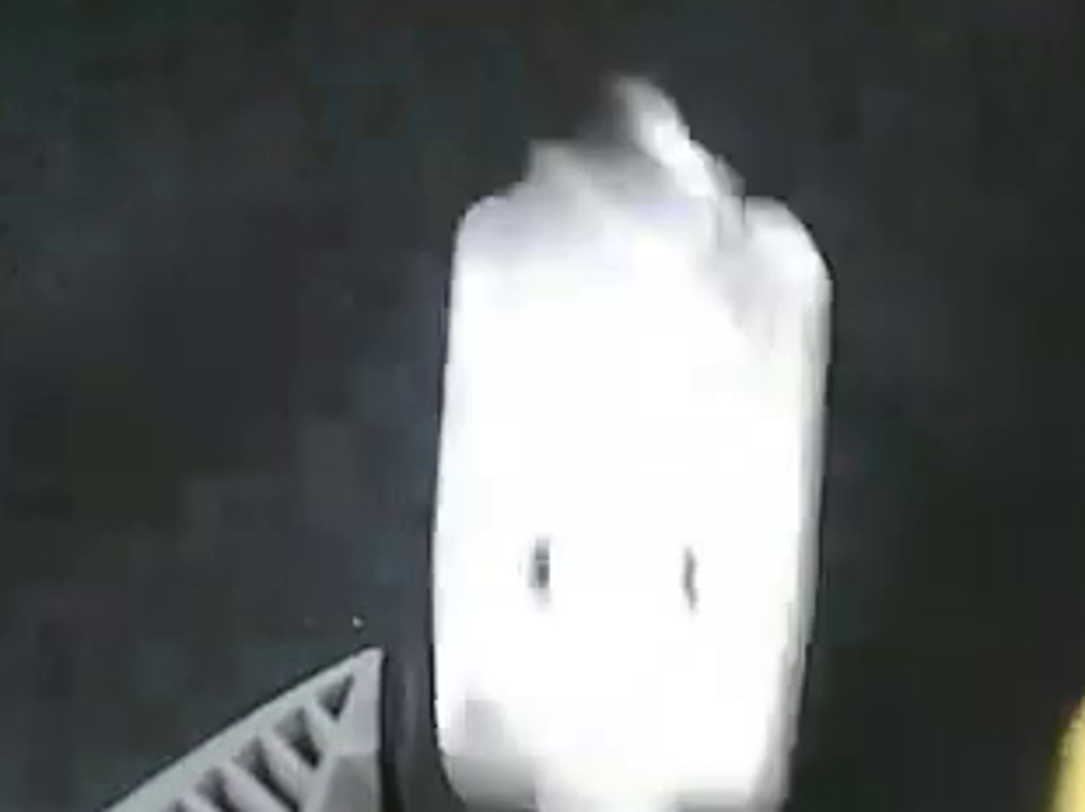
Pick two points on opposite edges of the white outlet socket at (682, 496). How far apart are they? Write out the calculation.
Physical size ≈ 3.0 cm
Endpoints: (439, 479), (816, 506)
Size in the image = √((816 - 439)² + (506 - 479)²) = 378 px
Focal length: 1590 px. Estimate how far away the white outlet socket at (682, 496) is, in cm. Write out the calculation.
Depth = focal length × physical size / size in the image = 1590 × 3.0 / 378 = 12.6 cm
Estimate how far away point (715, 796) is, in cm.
12.8
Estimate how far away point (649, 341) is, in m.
0.123
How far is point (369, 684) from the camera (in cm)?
12.5
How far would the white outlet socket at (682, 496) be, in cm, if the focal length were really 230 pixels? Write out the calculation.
Depth = focal length × physical size / size in the image = 230 × 3.0 / 378 = 1.8 cm
